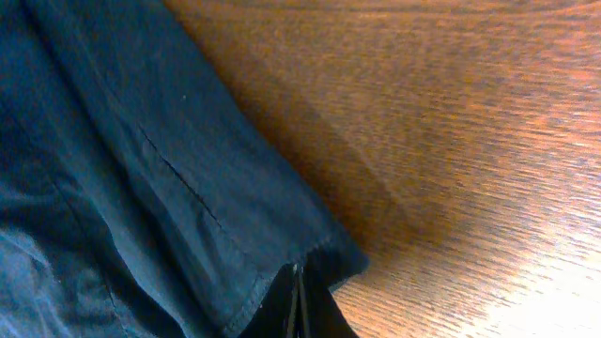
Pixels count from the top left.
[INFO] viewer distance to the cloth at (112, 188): 0.133 m.
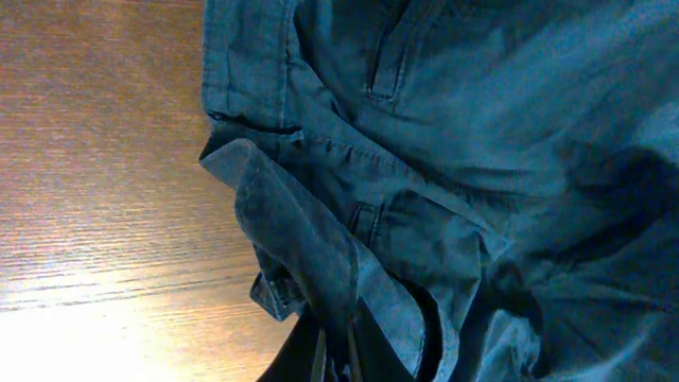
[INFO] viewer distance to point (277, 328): 0.241 m.
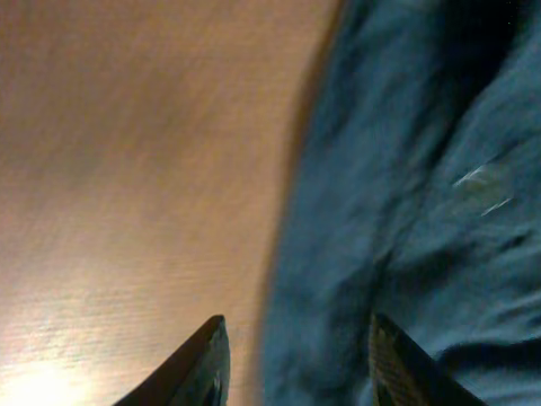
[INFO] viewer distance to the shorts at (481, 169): 0.137 m.
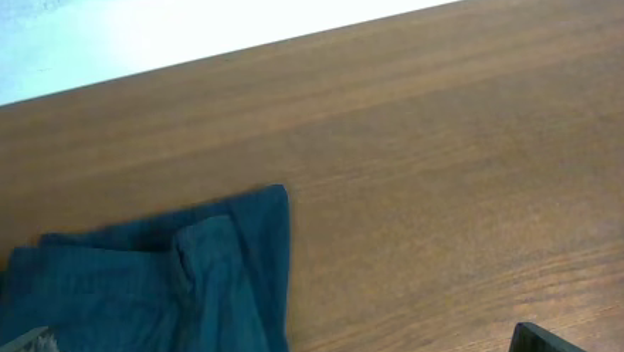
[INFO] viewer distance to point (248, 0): 0.567 m.
